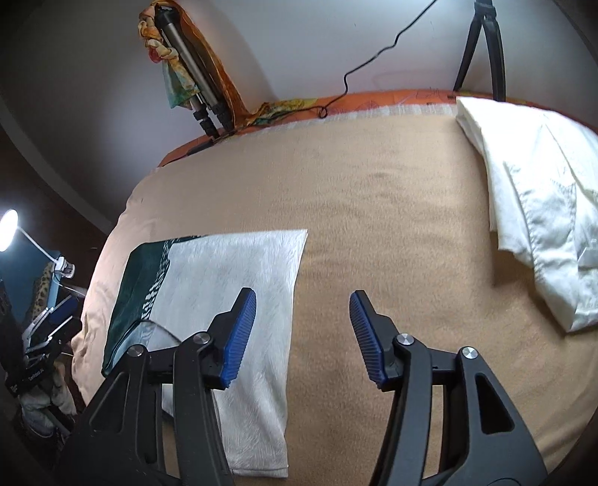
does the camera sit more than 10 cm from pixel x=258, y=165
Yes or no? yes
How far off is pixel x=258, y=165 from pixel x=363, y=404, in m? My estimate is 0.291 m.
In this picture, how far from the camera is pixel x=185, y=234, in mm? I'd estimate 282 mm.
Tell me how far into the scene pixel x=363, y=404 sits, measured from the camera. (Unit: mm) Pixel x=363, y=404 sits about 118 mm away.
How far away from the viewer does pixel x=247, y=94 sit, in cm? The depth is 37.4 cm.
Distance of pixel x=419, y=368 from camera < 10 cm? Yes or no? yes
